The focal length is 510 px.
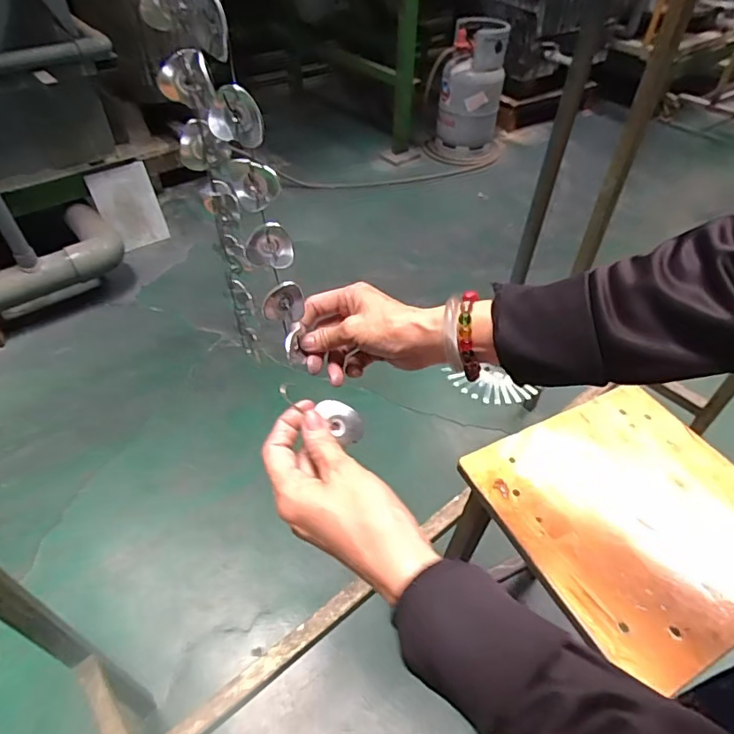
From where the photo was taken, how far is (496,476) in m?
0.619

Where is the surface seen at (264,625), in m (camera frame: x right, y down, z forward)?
(-0.215, 0.544, 1.078)

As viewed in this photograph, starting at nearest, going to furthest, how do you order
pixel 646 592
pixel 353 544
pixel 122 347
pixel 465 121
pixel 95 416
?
pixel 353 544 < pixel 646 592 < pixel 95 416 < pixel 122 347 < pixel 465 121

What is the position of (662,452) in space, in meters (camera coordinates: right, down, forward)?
(0.371, 0.107, 0.643)

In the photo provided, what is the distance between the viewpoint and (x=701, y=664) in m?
0.474

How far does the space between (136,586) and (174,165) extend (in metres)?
1.766

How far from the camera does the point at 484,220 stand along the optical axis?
2.218 metres

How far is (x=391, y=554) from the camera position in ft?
0.880

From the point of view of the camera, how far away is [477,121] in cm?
246.9

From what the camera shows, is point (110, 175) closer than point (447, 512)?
No

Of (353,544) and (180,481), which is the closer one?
(353,544)

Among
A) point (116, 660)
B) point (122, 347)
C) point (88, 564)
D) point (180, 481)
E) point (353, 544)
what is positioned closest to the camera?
point (353, 544)

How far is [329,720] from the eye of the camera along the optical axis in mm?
967

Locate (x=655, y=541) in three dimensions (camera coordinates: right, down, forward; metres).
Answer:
(0.321, 0.194, 0.570)

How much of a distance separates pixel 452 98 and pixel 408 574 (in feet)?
8.110

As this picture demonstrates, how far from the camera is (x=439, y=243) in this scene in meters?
2.061

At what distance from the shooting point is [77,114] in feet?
5.516

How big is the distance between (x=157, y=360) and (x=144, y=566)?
0.631m

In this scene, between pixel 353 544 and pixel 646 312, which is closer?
pixel 353 544

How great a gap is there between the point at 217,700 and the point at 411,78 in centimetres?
254.9

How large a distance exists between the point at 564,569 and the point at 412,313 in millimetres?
333

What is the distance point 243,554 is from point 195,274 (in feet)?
3.671

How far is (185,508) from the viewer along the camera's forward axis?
4.154 ft
